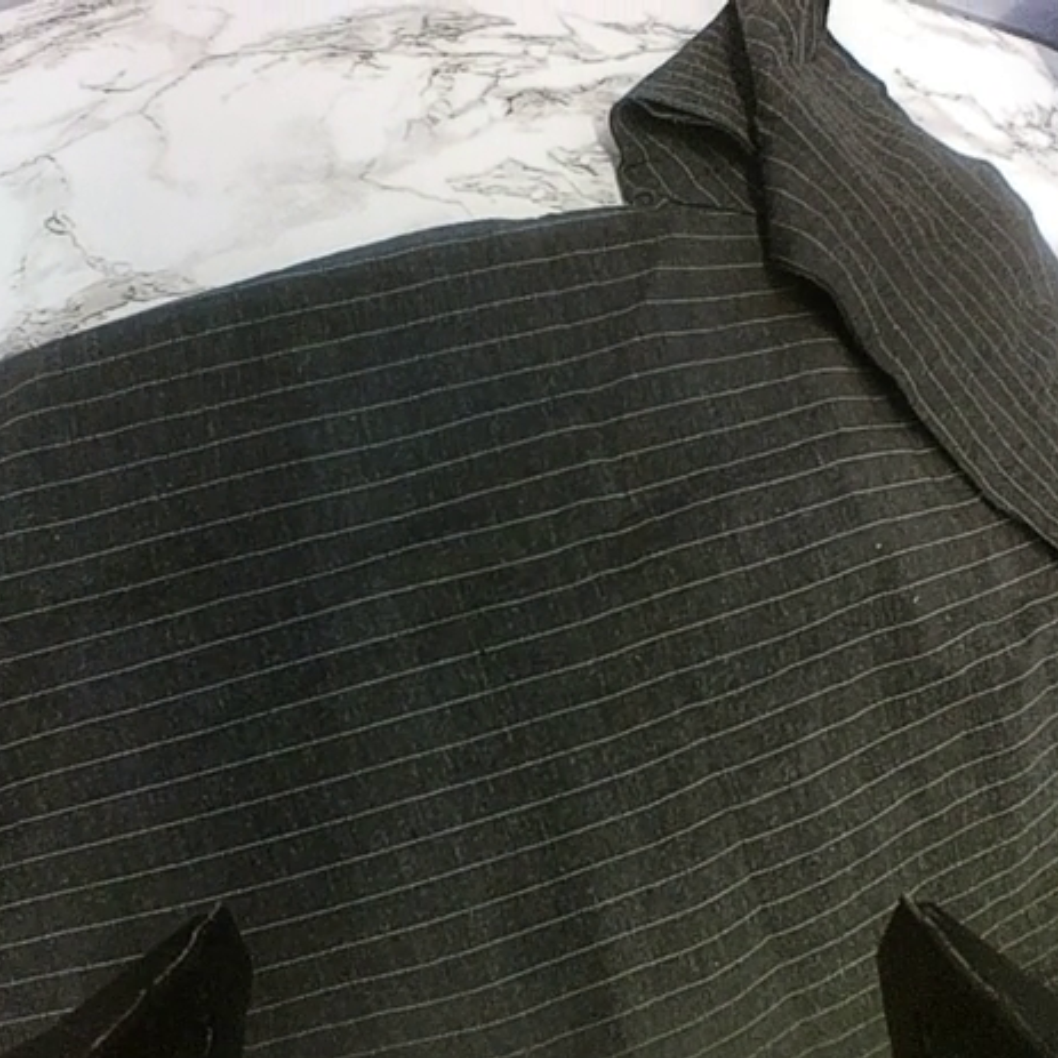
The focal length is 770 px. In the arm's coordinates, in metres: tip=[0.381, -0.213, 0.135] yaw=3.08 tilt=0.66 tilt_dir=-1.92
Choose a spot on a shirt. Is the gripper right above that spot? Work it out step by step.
Shirt: pixel (556, 611)
Going straight down, the gripper lands at: (476, 835)
Error right in the image ≈ 0.024 m
Error up in the image ≈ 0.066 m
Image right, in the arm's axes = (cos(yaw), sin(yaw)) = (cos(3.08), sin(3.08)) = (-0.998, 0.062)
Image up, in the arm's axes = (-sin(yaw), cos(yaw)) = (-0.062, -0.998)
Move = error right × image right + error up × image up = 0.024 × (-0.998, 0.062) + 0.066 × (-0.062, -0.998) = (-0.028, -0.064) m
Goal = tip + move = (0.381, -0.213) + (-0.028, -0.064) = (0.353, -0.277) m
Length of the move = √((-0.028)² + (-0.064)²) = 0.070 m
Lined up (within 0.02 m)? 0.070 ≥ 0.02, so no
